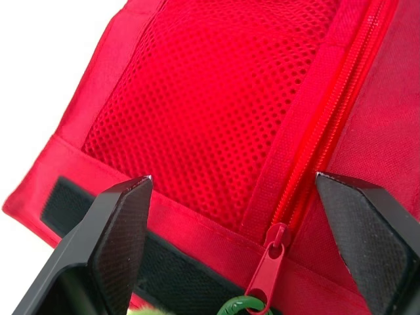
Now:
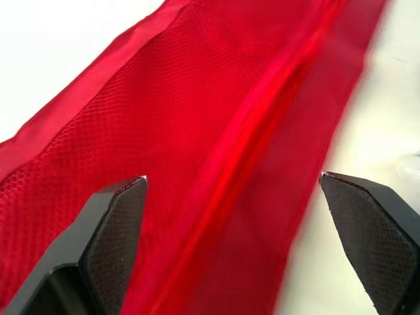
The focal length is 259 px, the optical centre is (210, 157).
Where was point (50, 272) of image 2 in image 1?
on the gripper
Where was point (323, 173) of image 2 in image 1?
on the gripper
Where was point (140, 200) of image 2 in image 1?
on the gripper
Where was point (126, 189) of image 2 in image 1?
on the gripper
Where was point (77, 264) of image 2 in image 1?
on the gripper
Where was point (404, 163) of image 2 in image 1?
out of view
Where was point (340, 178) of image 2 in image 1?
on the gripper
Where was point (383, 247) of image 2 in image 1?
on the gripper
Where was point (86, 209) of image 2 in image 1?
on the gripper
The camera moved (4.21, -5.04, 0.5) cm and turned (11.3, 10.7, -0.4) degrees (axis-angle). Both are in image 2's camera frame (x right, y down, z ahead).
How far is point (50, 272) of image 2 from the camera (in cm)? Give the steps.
Match in image 1: it moves with the camera, so can't triangulate
Depth by eye ≈ 5.4 cm
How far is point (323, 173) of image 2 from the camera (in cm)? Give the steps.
Match in image 1: it moves with the camera, so can't triangulate
Depth by eye ≈ 10.5 cm
